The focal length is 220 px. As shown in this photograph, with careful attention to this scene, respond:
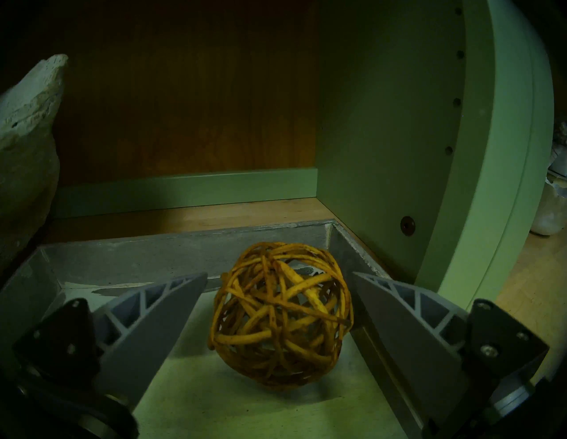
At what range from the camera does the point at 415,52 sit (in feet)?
0.451

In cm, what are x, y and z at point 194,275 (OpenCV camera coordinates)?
(-4.0, 2.7, 9.8)

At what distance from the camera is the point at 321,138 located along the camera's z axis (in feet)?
1.112

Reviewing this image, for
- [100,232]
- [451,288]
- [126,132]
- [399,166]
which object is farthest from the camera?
[126,132]

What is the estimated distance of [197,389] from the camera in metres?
0.107

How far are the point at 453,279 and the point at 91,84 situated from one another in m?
0.475

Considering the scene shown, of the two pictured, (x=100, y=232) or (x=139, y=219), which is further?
(x=139, y=219)

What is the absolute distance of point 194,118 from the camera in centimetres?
31.4

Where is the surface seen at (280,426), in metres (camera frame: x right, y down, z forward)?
(0.000, 0.105, 0.092)

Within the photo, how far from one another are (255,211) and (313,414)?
0.885ft

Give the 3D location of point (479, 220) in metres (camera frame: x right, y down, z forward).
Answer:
(0.105, 0.001, 0.098)

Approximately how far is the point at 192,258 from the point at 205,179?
7.58 inches

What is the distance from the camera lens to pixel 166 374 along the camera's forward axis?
0.370ft

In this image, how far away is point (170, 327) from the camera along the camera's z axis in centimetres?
7.8

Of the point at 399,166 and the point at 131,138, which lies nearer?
the point at 399,166

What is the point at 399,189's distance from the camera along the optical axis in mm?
184

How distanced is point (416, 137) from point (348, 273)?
119mm

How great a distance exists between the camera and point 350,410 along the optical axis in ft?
0.319

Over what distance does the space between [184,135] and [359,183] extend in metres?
0.267

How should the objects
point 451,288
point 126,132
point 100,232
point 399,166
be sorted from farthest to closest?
point 126,132, point 100,232, point 399,166, point 451,288

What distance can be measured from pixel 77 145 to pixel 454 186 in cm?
46.8

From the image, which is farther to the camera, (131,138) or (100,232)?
(131,138)

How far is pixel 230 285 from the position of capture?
9.6 cm
